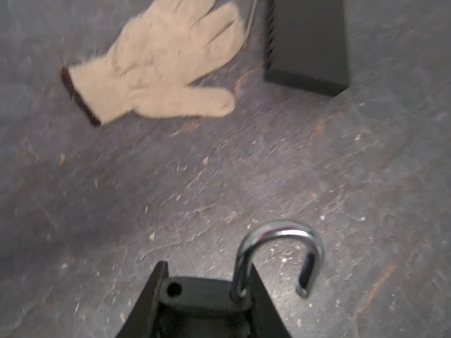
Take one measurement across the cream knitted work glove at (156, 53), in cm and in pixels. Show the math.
Actual size ≈ 13.7 cm
Edge pixels: (153, 3), (160, 117)
Apparent size = √((160 − 153)² + (117 − 3)²) = 114 px
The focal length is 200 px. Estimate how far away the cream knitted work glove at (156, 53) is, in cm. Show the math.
Depth = focal length × actual size / apparent size = 200 × 13.7 / 114 = 24.0 cm
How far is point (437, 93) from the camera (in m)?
0.30
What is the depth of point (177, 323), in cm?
6.9
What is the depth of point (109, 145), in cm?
20.7
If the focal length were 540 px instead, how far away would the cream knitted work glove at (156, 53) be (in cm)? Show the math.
Depth = focal length × actual size / apparent size = 540 × 13.7 / 114 = 64.9 cm
